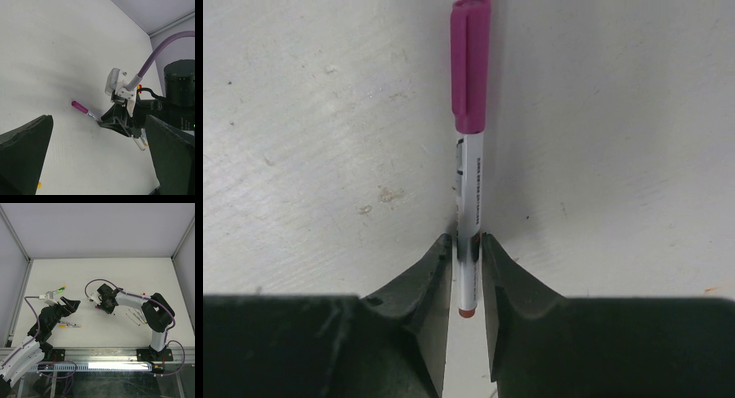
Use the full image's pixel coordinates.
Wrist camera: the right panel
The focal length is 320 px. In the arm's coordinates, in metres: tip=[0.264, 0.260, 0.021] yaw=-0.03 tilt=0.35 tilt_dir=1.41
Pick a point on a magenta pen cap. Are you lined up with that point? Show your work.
Magenta pen cap: at (470, 66)
Going straight down, the gripper lands at: (467, 239)
Error right in the image ≈ 0.001 m
Error up in the image ≈ 0.076 m
Image right, in the arm's axes = (cos(yaw), sin(yaw)) = (cos(-0.03), sin(-0.03)) = (1.000, -0.030)
Image up, in the arm's axes = (-sin(yaw), cos(yaw)) = (0.030, 1.000)
Move = error right × image right + error up × image up = 0.001 × (1.000, -0.030) + 0.076 × (0.030, 1.000) = (0.003, 0.076) m
New position = tip + move = (0.264, 0.260) + (0.003, 0.076) = (0.267, 0.336) m
Length of the move = √(0.003² + 0.076²) = 0.076 m
Lined up (within 0.02 m)? 0.076 ≥ 0.02, so no
